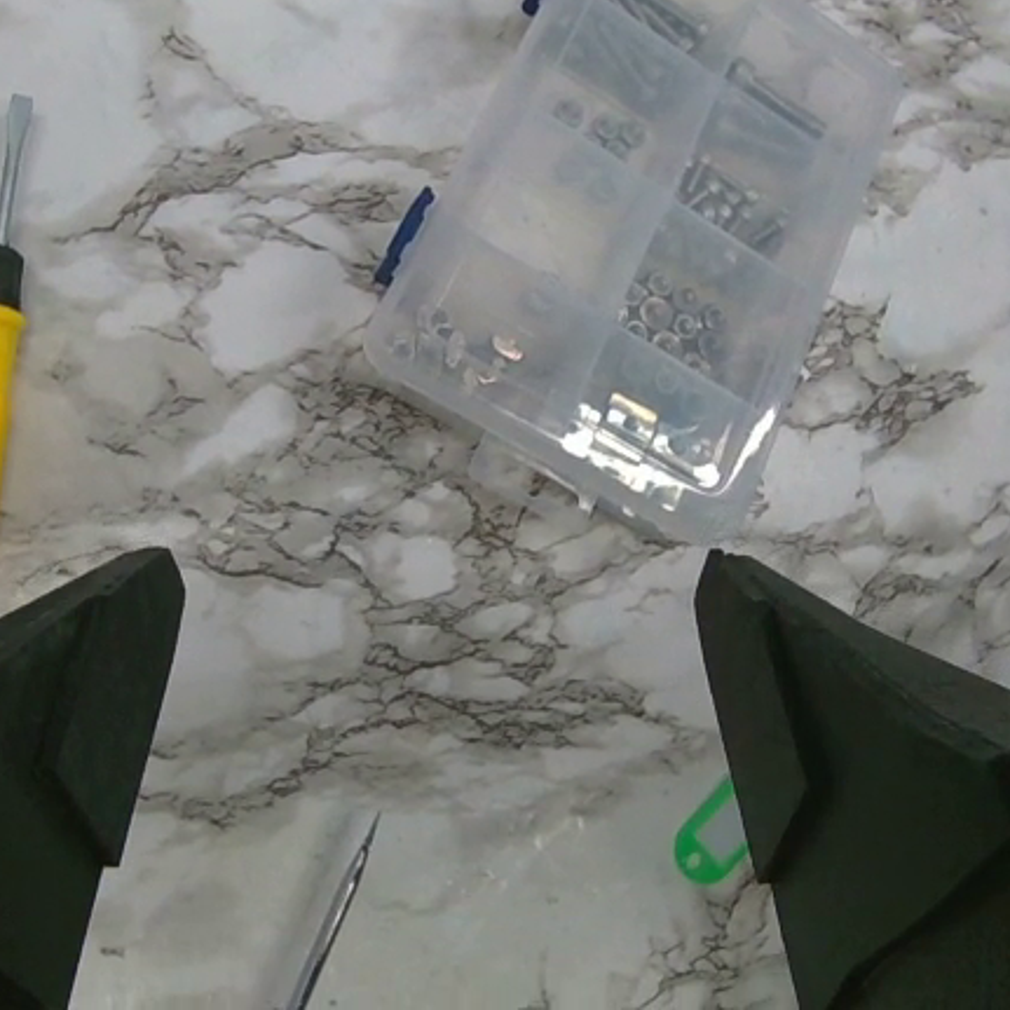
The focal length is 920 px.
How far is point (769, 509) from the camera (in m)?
0.35
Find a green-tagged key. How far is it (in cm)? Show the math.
Position in the image: (713, 840)
Edge pixels: (692, 813), (743, 859)
Size in the image = sqrt((743 - 692)^2 + (859 - 813)^2) = 69 px
True size ≈ 2.5 cm
Distance from the camera = focal length * true size / size in the image = 920 * 2.5 / 69 = 33.3 cm
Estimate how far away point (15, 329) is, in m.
0.27
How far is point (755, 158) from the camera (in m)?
0.36
